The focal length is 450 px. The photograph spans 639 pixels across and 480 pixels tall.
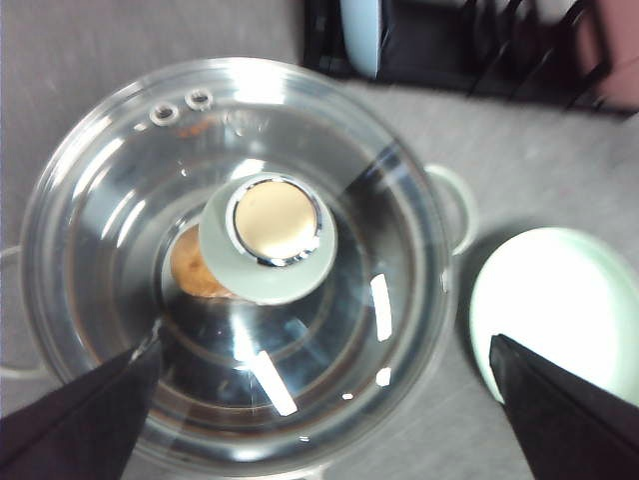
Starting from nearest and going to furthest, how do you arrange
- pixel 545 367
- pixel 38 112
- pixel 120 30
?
pixel 545 367
pixel 38 112
pixel 120 30

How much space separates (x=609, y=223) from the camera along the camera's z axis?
508 millimetres

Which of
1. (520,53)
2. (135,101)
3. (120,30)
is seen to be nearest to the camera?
(135,101)

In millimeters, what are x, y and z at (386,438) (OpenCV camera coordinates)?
(47, 170, 389)

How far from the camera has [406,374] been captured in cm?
26.8

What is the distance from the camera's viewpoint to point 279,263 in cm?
21.1

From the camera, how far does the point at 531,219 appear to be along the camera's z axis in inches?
19.13

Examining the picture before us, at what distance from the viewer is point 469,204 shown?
32.8 centimetres

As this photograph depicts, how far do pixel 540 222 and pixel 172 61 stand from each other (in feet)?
1.34

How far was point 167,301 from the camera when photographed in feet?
1.14

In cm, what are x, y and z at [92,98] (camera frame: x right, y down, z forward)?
(-21.4, -12.6, 40.7)

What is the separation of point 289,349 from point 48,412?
290 millimetres

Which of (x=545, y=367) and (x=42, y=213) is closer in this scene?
(x=545, y=367)

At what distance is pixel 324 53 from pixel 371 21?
0.09m

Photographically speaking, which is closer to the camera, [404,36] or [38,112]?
[38,112]

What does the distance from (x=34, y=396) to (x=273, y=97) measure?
0.28 meters

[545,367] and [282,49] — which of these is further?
[282,49]

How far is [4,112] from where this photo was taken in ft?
1.27

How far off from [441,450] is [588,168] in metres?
0.35

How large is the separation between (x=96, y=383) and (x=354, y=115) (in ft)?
0.83

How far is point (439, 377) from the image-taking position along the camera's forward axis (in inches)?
16.32

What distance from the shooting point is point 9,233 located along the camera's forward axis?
0.36 meters

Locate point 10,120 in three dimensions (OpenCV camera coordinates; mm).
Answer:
(-274, -101, 387)
